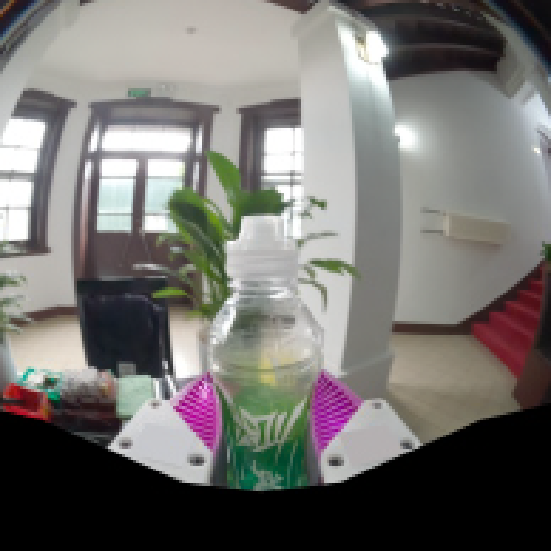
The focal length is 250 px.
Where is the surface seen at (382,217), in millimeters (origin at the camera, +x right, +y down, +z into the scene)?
(541, -288, 1149)

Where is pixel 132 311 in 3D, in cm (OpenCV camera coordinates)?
(-53.7, 13.9, 81.7)

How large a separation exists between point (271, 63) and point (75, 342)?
155.24 inches

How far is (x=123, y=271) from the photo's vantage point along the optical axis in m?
3.151

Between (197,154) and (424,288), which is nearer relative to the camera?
(424,288)

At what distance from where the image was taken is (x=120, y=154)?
277.4 centimetres

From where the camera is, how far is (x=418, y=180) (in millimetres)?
2501

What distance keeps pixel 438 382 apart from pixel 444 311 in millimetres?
1315

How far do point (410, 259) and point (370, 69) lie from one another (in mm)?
2219

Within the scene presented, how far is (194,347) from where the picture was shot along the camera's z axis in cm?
224.9

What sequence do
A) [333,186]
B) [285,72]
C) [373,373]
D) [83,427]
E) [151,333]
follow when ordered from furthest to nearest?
[285,72] → [373,373] → [333,186] → [151,333] → [83,427]

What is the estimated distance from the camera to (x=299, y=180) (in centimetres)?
325.0

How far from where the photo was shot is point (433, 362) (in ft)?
6.177

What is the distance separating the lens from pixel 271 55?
2051mm

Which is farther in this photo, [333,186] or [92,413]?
[333,186]

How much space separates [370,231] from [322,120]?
26.74 inches

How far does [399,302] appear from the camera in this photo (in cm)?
280.6

